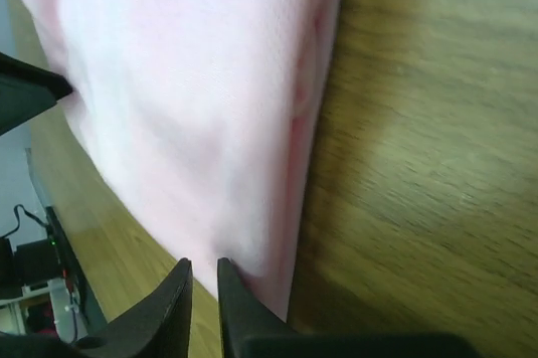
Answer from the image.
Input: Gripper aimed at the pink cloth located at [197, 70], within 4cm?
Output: No
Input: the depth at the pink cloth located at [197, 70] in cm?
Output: About 12.9cm
